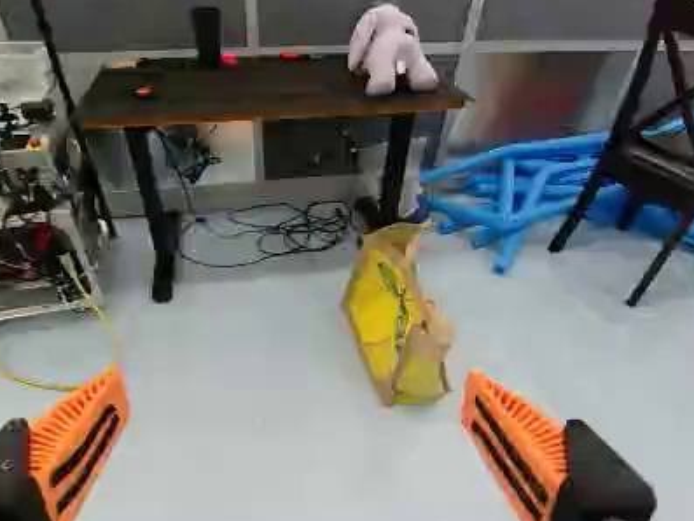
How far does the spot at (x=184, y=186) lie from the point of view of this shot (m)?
1.82 metres

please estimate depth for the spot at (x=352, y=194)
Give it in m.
2.07 metres

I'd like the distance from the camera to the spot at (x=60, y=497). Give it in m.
0.11 metres

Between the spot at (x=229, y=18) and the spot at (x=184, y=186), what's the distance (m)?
0.68 metres

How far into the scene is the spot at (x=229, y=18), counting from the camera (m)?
1.60 metres

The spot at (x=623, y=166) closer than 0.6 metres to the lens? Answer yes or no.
No

